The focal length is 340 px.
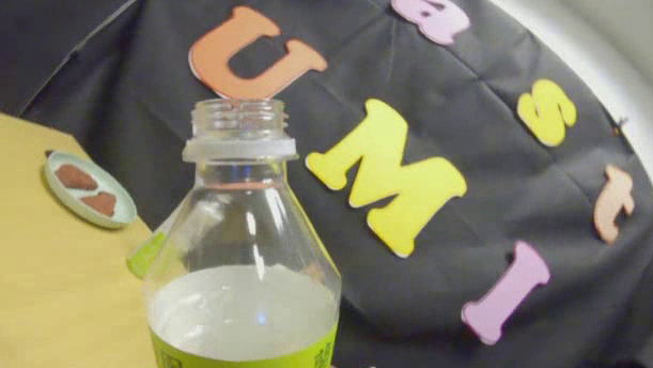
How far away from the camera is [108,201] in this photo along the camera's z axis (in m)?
0.54

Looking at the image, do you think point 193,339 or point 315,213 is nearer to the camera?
point 193,339

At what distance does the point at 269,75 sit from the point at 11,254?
719 mm

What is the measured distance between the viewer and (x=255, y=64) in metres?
0.82

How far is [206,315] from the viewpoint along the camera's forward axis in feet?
0.26

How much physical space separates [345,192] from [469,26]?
781 mm

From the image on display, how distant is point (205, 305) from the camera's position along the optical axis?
0.08m

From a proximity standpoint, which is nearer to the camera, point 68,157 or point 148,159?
point 68,157

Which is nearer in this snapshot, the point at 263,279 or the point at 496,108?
the point at 263,279

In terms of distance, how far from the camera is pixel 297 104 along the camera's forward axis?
0.81 metres

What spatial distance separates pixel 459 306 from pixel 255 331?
79.6 cm

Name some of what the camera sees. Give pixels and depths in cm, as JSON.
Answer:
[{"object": "uncapped bottle", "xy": [242, 316], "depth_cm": 7.9}]

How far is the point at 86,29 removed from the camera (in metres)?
0.73

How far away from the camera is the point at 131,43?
781 millimetres

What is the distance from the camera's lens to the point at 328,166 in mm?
787

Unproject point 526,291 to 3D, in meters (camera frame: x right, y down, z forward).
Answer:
(0.550, 0.284, 0.755)

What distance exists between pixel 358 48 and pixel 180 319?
0.92 meters

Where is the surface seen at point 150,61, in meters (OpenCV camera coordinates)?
(-0.436, -0.396, 0.775)
